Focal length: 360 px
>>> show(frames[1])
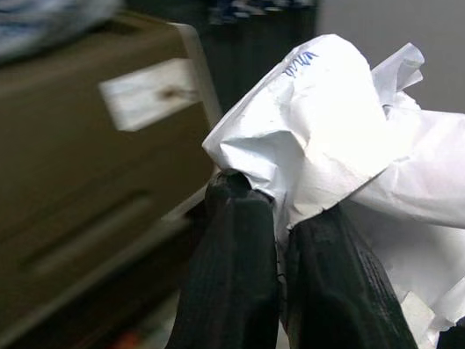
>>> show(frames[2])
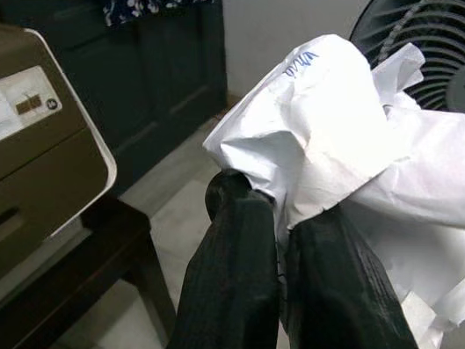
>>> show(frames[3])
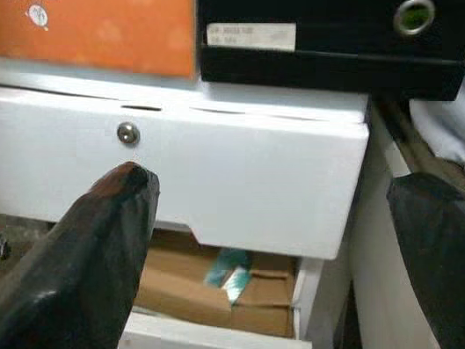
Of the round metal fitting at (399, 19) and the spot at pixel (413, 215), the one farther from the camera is the round metal fitting at (399, 19).
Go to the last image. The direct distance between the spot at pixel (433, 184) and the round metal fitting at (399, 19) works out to 19.1 cm.
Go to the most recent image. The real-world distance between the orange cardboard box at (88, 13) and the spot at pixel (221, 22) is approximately 10.9 cm.
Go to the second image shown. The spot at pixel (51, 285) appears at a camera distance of 46.4 cm.
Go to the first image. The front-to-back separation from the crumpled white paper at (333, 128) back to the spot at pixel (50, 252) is 25.4 cm.
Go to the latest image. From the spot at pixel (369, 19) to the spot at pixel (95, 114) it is 22.5 cm.
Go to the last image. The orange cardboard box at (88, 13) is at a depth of 28.2 cm.
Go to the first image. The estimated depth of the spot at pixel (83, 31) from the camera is 42.5 cm.
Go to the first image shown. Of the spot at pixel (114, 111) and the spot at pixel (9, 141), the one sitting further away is the spot at pixel (114, 111).
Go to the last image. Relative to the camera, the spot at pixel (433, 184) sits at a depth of 8.4 cm.
